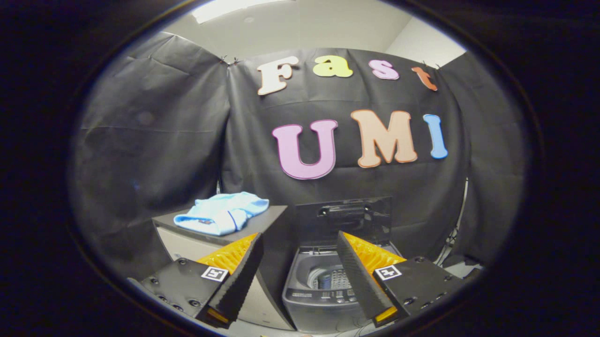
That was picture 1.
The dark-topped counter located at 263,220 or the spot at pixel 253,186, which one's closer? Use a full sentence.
Measured from the camera, the closer of the spot at pixel 253,186 and the dark-topped counter located at 263,220 is the dark-topped counter located at 263,220.
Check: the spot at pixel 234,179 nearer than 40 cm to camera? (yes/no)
No.
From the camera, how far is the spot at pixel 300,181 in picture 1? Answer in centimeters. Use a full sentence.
The spot at pixel 300,181 in picture 1 is at a depth of 72.2 cm.
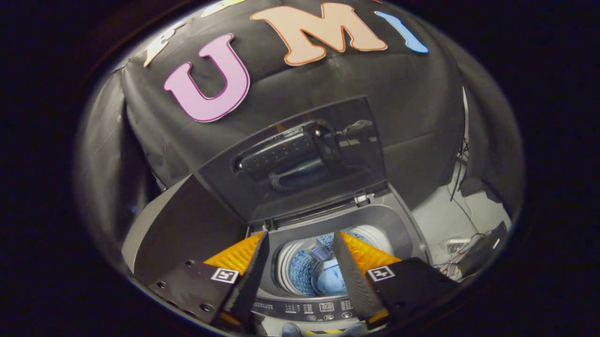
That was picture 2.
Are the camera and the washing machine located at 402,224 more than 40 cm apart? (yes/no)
No.
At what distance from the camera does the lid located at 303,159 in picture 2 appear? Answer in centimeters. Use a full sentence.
The camera is separated from the lid located at 303,159 in picture 2 by 25.4 cm.
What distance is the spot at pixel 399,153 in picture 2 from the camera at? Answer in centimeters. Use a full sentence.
From the look of it, the spot at pixel 399,153 in picture 2 is 47.3 cm from the camera.
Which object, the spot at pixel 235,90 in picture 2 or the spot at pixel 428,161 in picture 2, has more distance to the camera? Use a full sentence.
Looking at the spot at pixel 235,90 in picture 2 and the spot at pixel 428,161 in picture 2, the one further back is the spot at pixel 428,161 in picture 2.
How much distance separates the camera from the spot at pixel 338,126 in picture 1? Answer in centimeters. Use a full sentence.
From the look of it, the spot at pixel 338,126 in picture 1 is 65.6 cm from the camera.
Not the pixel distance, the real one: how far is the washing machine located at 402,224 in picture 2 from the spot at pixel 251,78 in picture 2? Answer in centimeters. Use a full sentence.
As the crow flies, the washing machine located at 402,224 in picture 2 to the spot at pixel 251,78 in picture 2 is 50.5 cm.
